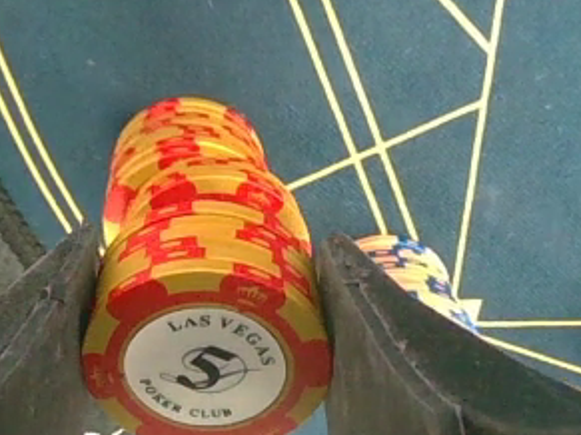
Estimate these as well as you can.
far object point <168, 300> vs point <306, 42>: point <306, 42>
camera range to point <528, 186> (inches): 8.5
distance from point <286, 88> to point <480, 108> (inches): 2.0
